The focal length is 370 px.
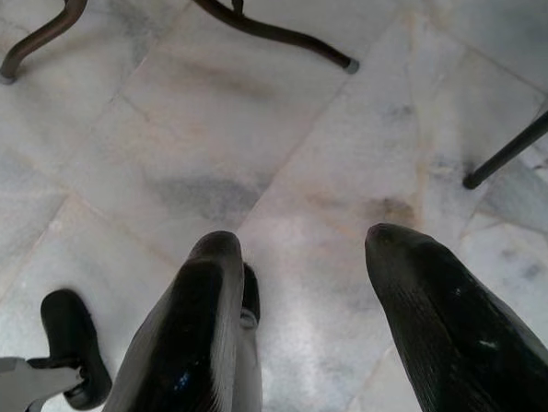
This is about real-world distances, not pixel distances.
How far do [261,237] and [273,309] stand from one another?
0.122 meters

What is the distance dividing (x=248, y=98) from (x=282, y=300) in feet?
1.183

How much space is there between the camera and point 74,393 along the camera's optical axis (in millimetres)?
567

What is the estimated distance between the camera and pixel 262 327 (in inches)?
24.63

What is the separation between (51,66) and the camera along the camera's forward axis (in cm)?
66.7

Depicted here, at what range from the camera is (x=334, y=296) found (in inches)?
24.95

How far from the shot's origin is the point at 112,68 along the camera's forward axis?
0.669m

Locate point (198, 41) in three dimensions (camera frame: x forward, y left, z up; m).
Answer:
(0.676, 0.139, 0.303)

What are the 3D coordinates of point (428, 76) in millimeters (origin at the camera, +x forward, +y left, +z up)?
(686, -287, 239)

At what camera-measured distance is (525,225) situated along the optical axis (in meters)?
0.665

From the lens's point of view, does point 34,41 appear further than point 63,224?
No

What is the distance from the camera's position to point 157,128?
0.658 m

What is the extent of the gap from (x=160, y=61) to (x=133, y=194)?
25.0 centimetres

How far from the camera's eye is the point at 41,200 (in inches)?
25.17

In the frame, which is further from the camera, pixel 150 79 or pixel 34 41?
pixel 150 79

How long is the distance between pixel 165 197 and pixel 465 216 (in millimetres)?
530

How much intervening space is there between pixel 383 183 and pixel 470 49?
31.6cm

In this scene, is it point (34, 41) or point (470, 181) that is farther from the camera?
point (470, 181)

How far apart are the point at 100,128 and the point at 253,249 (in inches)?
13.66

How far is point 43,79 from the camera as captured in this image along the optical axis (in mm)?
664

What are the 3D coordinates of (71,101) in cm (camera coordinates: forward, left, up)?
(66.0, 36.5, 18.8)
